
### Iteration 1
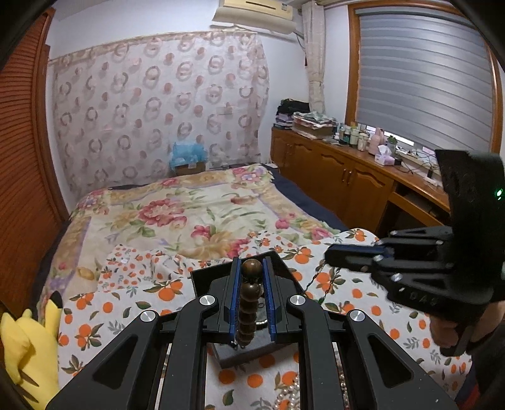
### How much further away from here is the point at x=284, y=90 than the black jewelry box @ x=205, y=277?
Just about 1.63 metres.

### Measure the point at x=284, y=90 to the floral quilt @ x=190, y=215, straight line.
I'd say 1.84 metres.

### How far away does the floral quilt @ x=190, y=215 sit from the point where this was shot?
Roughly 0.95 metres.


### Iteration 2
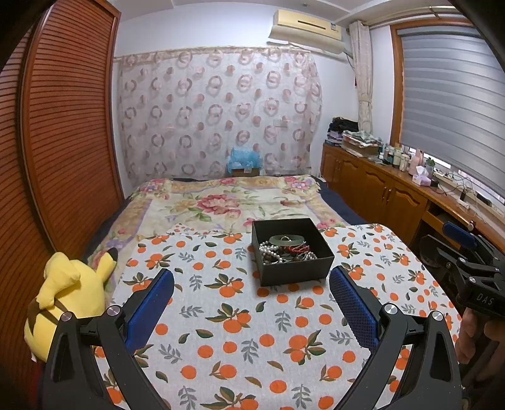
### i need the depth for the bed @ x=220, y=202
I'd say 1.21 metres.

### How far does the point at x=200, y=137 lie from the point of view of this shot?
Roughly 1.93 metres.

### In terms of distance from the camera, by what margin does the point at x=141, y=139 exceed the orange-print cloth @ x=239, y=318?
About 1.52 metres.

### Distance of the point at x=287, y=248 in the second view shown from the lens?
Close to 0.36 metres.

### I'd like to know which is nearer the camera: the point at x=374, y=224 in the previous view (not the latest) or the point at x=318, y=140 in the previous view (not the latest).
The point at x=374, y=224 in the previous view (not the latest) is in front.

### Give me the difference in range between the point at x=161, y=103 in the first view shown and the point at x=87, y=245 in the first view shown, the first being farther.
Depth difference is 0.84 metres.

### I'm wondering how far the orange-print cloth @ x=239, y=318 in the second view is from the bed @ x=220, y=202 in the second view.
Around 0.99 metres, point to point.

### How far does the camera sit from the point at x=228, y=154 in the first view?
Its depth is about 2.02 metres.

